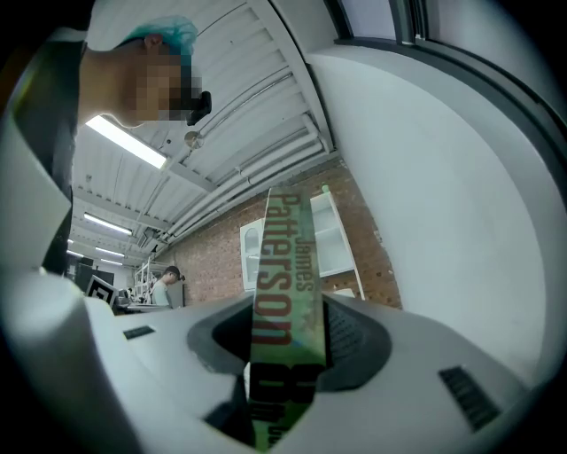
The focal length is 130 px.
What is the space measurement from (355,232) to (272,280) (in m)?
1.283

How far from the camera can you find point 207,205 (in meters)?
1.980

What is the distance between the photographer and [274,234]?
0.103 m

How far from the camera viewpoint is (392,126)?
0.379m

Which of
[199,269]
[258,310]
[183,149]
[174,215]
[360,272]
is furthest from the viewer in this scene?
[174,215]

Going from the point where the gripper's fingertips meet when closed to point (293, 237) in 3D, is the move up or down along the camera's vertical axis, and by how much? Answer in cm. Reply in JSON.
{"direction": "up", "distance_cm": 4.4}

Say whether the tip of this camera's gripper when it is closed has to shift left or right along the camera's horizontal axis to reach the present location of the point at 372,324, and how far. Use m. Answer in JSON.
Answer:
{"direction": "right", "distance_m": 0.050}

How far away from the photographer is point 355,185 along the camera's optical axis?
130.8 cm

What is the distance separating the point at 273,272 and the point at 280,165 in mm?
1584

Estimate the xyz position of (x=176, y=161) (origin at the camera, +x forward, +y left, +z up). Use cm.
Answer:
(148.9, 155.8, 91.4)

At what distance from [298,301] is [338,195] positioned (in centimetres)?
145.3

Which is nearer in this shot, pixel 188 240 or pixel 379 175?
pixel 379 175

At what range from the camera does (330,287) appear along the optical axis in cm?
113.7

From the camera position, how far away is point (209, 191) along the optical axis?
192.5 centimetres

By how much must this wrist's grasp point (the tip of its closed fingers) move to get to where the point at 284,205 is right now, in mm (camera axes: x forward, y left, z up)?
(9, -6, 71)

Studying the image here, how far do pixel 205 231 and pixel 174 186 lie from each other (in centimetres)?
100.5

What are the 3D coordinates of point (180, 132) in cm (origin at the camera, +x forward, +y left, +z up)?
(118.0, 128.9, 113.9)

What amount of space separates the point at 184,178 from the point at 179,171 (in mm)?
129

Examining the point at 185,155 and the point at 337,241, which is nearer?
the point at 337,241

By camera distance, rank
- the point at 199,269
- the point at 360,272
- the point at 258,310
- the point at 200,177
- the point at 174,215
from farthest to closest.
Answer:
the point at 174,215 > the point at 199,269 > the point at 200,177 > the point at 360,272 > the point at 258,310

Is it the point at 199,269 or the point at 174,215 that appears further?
the point at 174,215

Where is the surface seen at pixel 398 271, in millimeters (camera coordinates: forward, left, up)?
(829, -869, -356)

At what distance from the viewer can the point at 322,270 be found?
3.787 ft

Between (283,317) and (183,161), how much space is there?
7.516ft

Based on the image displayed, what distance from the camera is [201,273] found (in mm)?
2083

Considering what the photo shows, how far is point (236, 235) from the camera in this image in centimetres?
190.8

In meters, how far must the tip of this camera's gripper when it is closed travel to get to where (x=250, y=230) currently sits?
1.309
